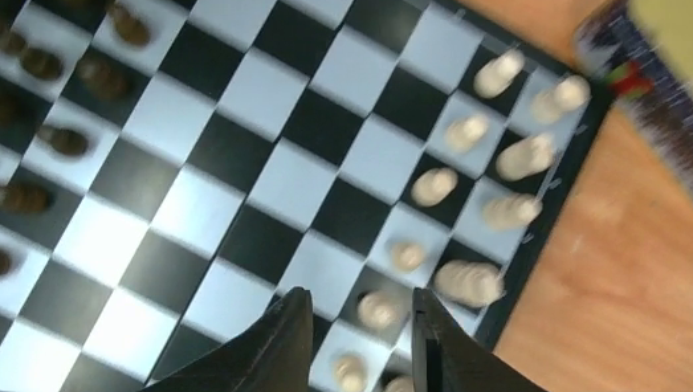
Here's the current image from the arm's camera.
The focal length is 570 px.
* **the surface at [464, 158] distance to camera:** 11.1 in
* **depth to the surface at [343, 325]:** 10.6 in
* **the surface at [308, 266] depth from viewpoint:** 10.6 in
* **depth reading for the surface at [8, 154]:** 10.4 in
